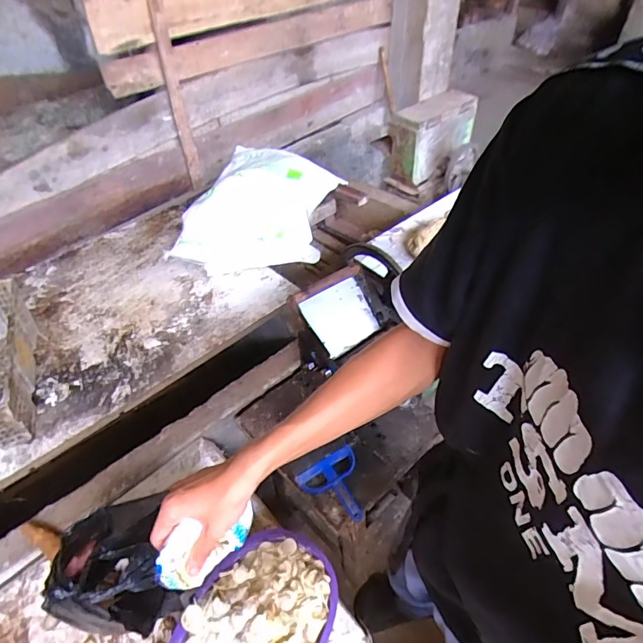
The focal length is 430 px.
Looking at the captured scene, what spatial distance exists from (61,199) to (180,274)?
517 millimetres

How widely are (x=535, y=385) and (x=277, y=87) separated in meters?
1.868

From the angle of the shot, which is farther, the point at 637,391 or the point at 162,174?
the point at 162,174

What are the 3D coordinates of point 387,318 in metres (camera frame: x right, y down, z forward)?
(0.139, -0.007, 0.910)

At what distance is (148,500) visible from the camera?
84.8 cm

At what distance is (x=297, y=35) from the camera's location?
1695mm

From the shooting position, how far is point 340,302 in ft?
2.967

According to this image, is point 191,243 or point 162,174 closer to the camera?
point 191,243

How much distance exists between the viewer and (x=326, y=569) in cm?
74.8

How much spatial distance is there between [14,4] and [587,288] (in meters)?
2.562

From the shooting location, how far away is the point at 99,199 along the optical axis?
5.239ft

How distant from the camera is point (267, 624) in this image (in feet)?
2.257

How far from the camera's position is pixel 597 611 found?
0.872 feet

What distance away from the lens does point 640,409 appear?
8.28 inches

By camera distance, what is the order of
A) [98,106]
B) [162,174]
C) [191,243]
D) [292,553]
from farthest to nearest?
[98,106] → [162,174] → [191,243] → [292,553]

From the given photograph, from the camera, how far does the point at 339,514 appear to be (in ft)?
2.858

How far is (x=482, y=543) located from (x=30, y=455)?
1011mm

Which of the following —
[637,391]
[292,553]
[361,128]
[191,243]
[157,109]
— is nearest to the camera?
[637,391]

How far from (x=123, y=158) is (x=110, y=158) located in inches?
2.02

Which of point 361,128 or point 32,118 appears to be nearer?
point 32,118

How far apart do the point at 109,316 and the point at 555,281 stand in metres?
1.314

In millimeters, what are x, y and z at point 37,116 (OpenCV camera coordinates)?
(-1235, -891, 1875)

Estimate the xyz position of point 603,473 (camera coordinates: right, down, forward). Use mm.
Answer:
(150, 81, 230)
